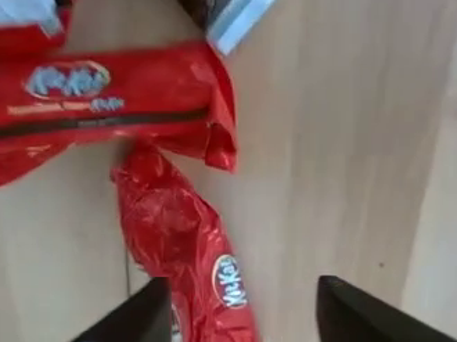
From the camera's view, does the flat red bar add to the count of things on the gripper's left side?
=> yes
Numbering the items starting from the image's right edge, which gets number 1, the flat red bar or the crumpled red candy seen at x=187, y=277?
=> the crumpled red candy
